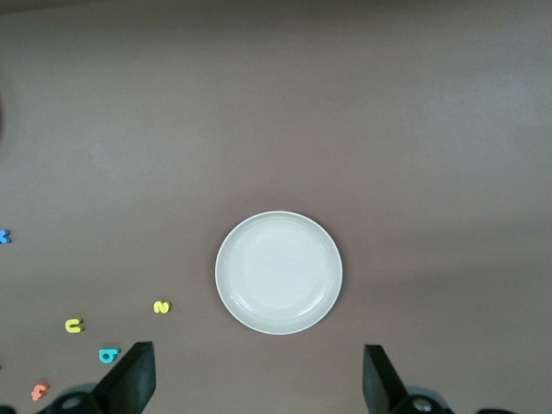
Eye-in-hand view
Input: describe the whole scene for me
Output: A plain white plate sits empty near the middle of a smooth grey-brown surface. Small blue, yellow and orange pieces, some shaped like letters, are scattered at the lower left. Two black gripper fingers poke in from the bottom of the frame.
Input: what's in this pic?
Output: A round white plate on a plain grey-brown surface, with a few small colourful letter-like pieces to the left and dark gripper fingers at the bottom edge.
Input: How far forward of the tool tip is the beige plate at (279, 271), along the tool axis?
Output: The axial distance from the jaws to the beige plate at (279, 271) is 408 mm.
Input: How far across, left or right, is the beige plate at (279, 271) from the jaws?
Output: The lateral shift required before the jaws line up with the beige plate at (279, 271) is 4 mm to the right.
